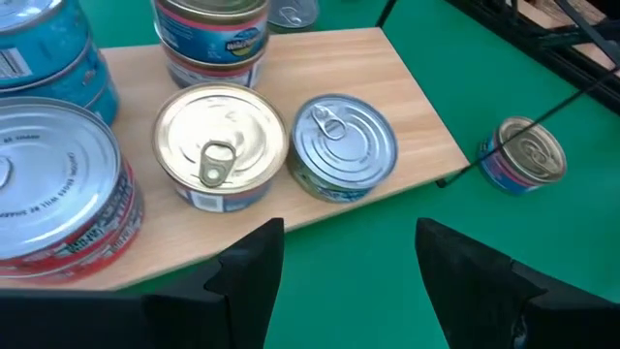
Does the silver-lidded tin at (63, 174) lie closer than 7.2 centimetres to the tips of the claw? No.
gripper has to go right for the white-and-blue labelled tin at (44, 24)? No.
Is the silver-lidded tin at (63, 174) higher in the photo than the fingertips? Yes.
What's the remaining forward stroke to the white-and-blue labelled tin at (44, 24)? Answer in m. The white-and-blue labelled tin at (44, 24): 0.067 metres.
